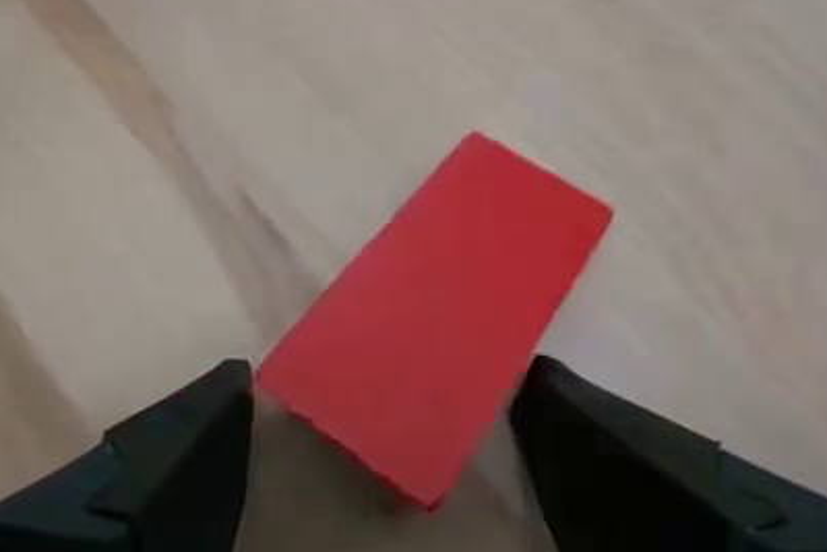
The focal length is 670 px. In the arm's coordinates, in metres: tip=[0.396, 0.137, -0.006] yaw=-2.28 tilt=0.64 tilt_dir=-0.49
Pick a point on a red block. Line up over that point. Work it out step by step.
Red block: at (400, 360)
Where the gripper would land: (397, 381)
Gap right in the image ~ 0.002 m
Gap up in the image ~ 0.001 m
Image right, in the arm's axes = (cos(yaw), sin(yaw)) = (cos(-2.28), sin(-2.28)) = (-0.651, -0.759)
Image up, in the arm's axes = (-sin(yaw), cos(yaw)) = (0.759, -0.651)
Move = gap right * image right + gap up * image up = 0.002 * (-0.651, -0.759) + 0.001 * (0.759, -0.651) = (-0.001, -0.002) m
New position = tip + move = (0.396, 0.137) + (-0.001, -0.002) = (0.395, 0.135) m
Length of the move = sqrt((-0.001)**2 + (-0.002)**2) = 0.002 m
Already lined up (within 0.02 m)? 0.002 < 0.02, so yes
